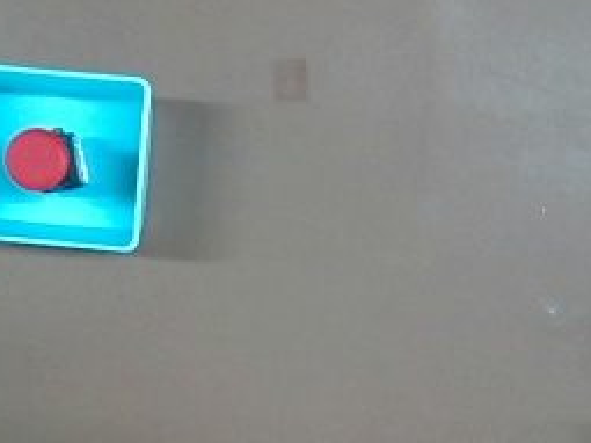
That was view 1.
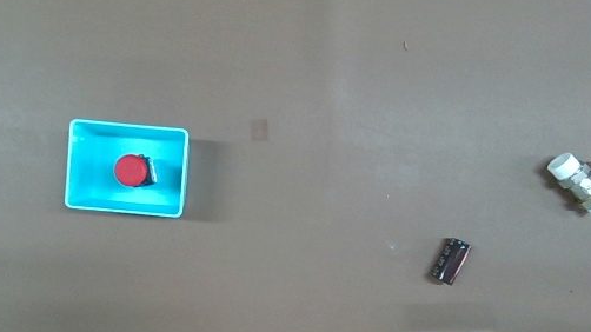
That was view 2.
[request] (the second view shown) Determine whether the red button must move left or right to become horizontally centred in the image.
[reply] right
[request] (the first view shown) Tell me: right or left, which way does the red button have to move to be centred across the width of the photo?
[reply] right
